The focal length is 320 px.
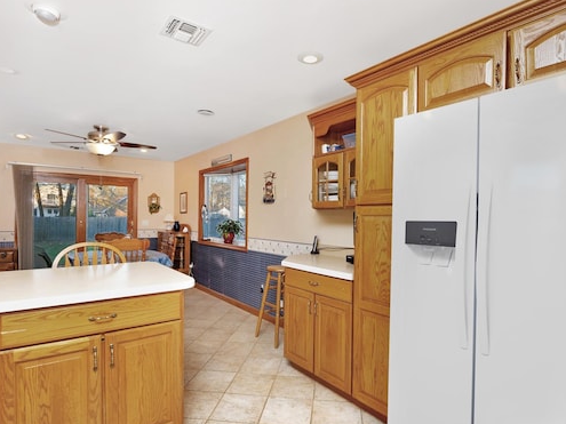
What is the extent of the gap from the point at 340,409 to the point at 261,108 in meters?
2.88

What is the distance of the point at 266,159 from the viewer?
4.20m

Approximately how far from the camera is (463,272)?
4.07 ft

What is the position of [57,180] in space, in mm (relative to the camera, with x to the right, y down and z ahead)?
(-3935, -550, 5913)

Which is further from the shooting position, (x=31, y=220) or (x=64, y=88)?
(x=31, y=220)

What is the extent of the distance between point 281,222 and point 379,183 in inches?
80.0

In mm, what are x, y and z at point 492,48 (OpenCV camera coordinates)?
(985, -765, 1499)

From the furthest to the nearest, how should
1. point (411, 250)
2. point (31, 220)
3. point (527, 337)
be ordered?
1. point (31, 220)
2. point (411, 250)
3. point (527, 337)

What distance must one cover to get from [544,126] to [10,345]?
2.20 meters

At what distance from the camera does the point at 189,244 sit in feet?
19.6

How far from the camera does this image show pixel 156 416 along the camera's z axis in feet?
5.52

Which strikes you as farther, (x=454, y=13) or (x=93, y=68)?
(x=93, y=68)

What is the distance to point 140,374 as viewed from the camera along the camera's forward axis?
5.36 ft

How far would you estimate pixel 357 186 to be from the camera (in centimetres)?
216

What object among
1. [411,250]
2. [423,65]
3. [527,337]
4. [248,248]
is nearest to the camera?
[527,337]

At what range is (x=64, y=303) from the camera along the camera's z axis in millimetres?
1459

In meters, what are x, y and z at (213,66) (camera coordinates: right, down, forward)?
(-0.53, -1.12, 2.57)

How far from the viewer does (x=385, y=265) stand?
1.92 m

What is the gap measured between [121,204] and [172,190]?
3.19 feet

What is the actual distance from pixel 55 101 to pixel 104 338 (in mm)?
2960

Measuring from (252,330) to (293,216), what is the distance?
1379 millimetres

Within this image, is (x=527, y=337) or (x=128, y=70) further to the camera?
(x=128, y=70)

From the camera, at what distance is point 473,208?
48.5 inches
